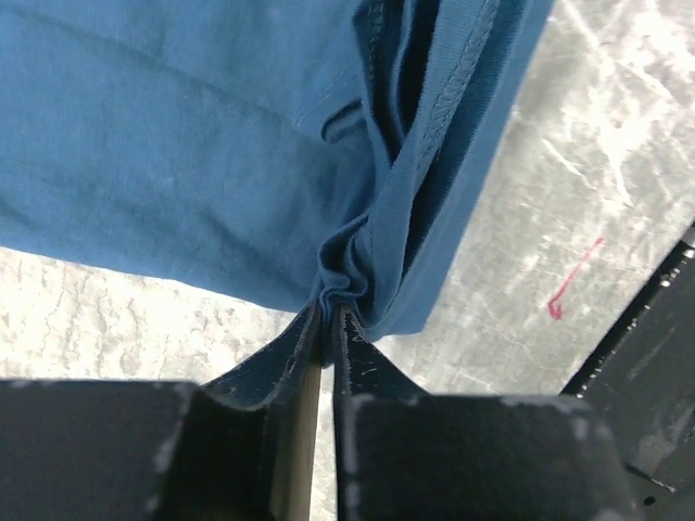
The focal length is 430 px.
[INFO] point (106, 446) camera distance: 0.031 m
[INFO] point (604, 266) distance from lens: 0.186 m
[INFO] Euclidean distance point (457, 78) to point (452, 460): 0.130 m
